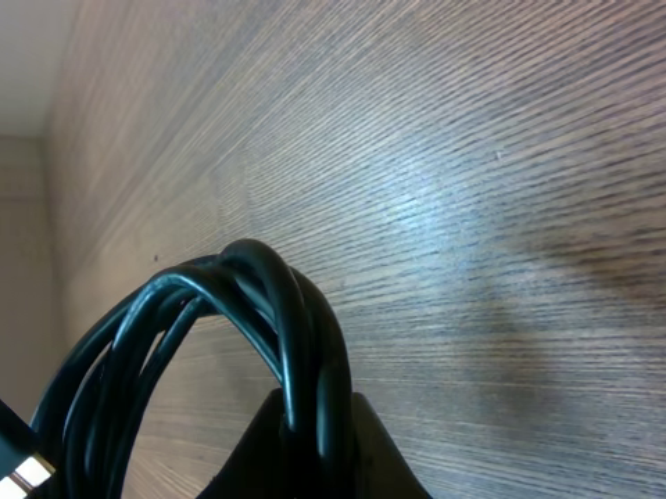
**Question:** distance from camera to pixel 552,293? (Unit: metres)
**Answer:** 0.134 m

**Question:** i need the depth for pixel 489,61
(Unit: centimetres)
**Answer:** 14.3 cm

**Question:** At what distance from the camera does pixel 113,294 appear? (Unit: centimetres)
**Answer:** 48.5 cm

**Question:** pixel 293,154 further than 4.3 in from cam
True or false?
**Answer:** true

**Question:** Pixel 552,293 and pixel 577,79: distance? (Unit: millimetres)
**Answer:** 61 mm

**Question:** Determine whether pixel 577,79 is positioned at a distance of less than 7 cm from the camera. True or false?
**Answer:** false

